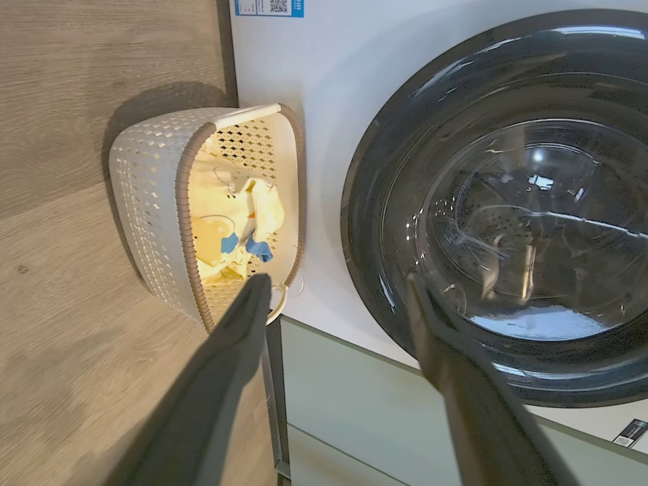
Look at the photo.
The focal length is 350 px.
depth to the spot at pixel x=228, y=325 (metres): 0.094
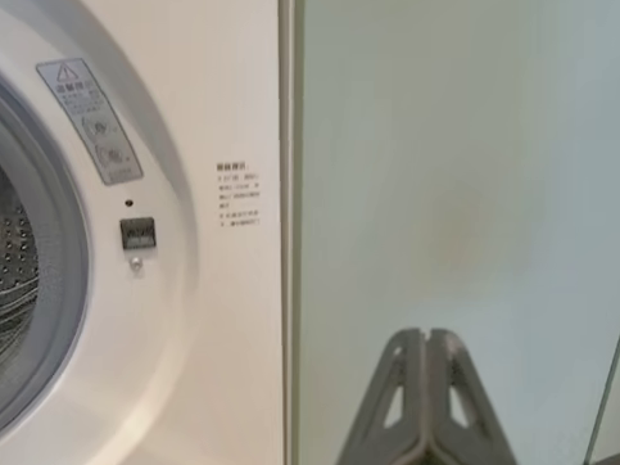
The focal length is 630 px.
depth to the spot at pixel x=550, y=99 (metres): 0.489
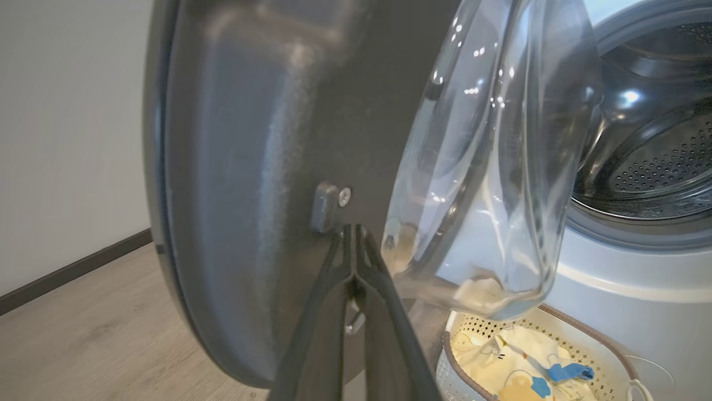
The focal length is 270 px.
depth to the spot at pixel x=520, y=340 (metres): 0.432
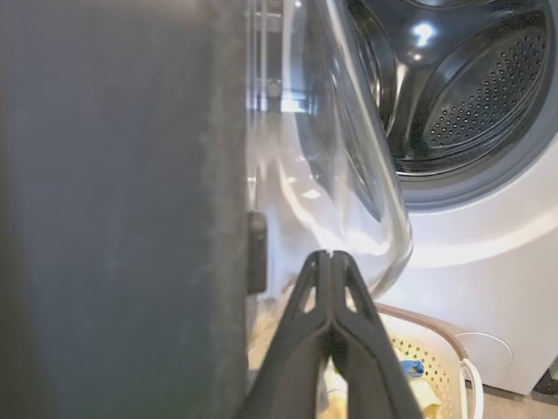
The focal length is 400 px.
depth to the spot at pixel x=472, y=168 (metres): 0.460
